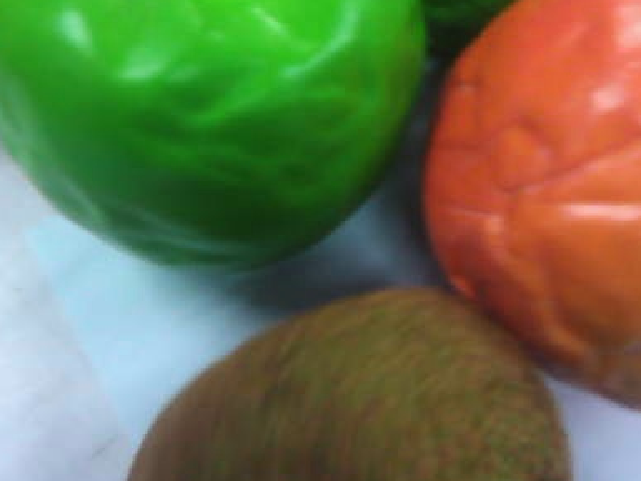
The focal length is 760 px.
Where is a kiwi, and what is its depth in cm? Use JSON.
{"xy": [365, 458], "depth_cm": 10.0}
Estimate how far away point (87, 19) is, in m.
0.113
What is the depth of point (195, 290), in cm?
16.5
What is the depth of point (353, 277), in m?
0.166
